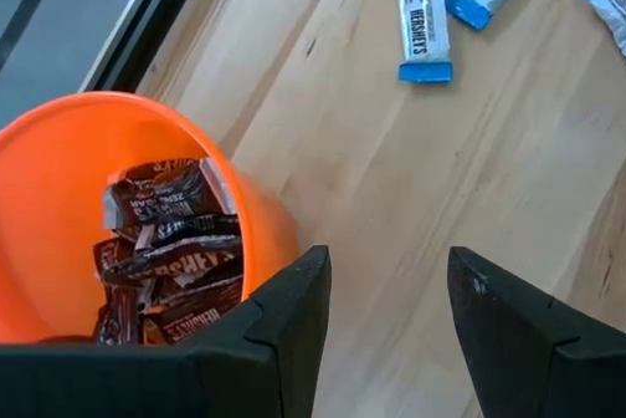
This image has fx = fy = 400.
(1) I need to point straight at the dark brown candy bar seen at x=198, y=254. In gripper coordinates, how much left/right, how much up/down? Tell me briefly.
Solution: Move 9.0 cm left and 4.0 cm down.
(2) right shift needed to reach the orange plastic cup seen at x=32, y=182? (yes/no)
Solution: no
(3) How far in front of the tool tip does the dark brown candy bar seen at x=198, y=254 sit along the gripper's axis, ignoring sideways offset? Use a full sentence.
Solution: In the gripper's forward direction, the gap from the tips to the dark brown candy bar seen at x=198, y=254 measures 8.2 cm.
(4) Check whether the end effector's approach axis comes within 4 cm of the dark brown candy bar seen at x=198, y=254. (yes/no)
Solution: no
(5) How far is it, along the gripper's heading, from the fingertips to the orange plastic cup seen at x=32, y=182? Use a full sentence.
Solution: Measured along the approach axis, the fingertips are short of the orange plastic cup seen at x=32, y=182 by 8.8 cm.
